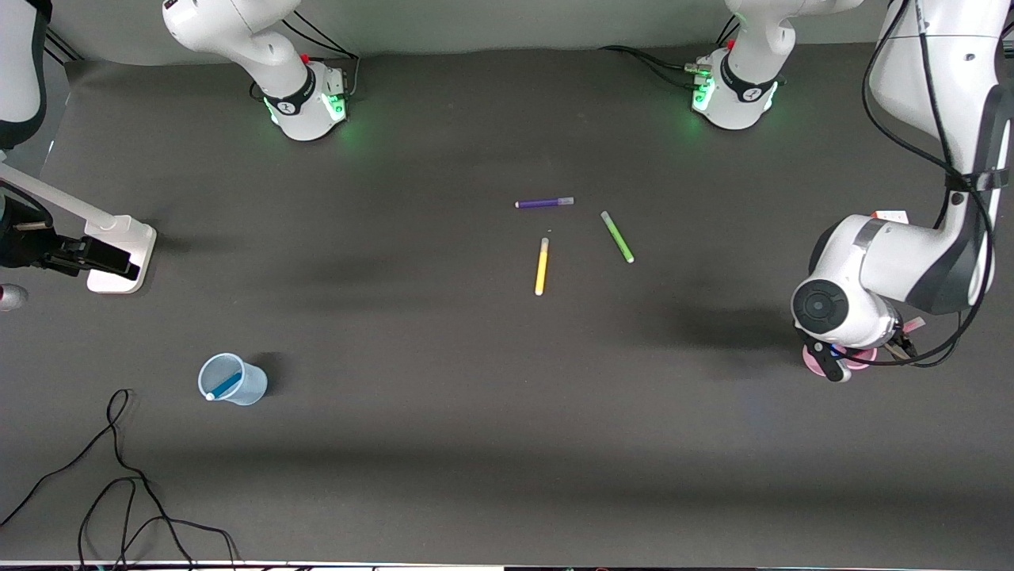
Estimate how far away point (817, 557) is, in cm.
90.9
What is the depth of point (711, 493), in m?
0.956
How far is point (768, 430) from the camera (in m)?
0.985
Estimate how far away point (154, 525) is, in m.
0.972
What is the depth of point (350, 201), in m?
1.207
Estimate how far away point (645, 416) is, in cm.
100.8
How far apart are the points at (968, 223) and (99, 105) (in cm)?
179.3
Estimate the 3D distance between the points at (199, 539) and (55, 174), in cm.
97.5
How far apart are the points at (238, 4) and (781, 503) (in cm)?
133.5
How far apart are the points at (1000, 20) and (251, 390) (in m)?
1.246
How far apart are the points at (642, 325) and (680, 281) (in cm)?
13.2
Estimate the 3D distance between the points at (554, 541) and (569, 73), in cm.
105.8
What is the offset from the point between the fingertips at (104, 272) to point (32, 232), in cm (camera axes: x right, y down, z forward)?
2.6, -4.1, -13.7
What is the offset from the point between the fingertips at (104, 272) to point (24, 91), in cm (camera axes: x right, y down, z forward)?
11.8, -15.9, -24.5
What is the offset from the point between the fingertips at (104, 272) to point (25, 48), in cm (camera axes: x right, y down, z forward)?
10.9, -20.2, -23.5
